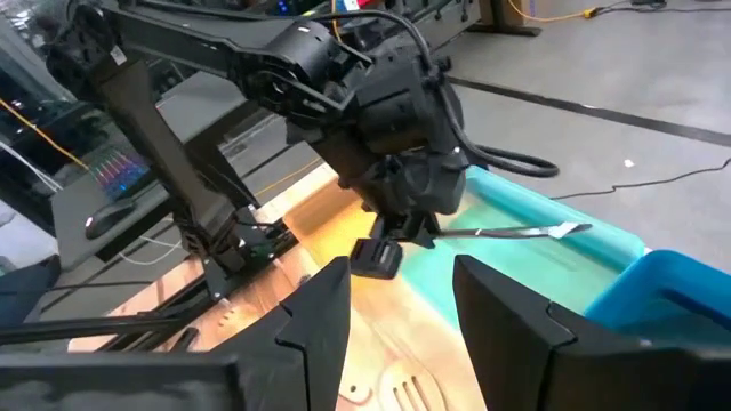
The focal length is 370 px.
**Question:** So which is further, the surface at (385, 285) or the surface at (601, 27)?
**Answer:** The surface at (601, 27)

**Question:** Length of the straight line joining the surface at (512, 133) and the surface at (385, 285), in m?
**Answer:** Approximately 1.83 m

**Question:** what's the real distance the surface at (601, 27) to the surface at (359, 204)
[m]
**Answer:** Approximately 2.78 m

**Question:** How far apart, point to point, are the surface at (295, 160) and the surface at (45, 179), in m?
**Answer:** Approximately 2.05 m

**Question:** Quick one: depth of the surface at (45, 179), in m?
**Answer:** Approximately 2.92 m

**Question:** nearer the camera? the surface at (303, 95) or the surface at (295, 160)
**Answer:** The surface at (303, 95)

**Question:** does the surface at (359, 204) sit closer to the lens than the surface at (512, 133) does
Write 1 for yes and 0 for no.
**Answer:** 1

